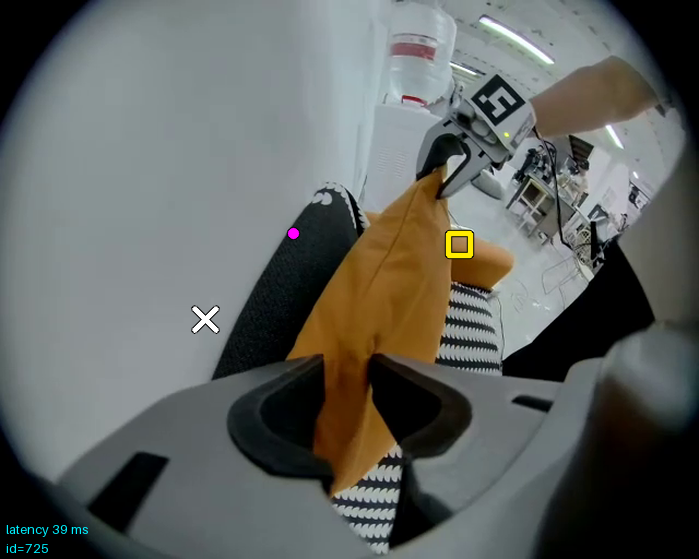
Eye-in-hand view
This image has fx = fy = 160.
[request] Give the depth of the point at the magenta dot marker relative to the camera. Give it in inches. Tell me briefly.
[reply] 9.0 in or so.
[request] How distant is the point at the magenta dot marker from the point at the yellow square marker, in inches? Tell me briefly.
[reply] Roughly 20.3 in in a straight line.
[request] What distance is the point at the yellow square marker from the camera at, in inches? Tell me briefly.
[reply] Looks like 18.6 in.
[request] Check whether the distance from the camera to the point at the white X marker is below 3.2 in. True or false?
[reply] false
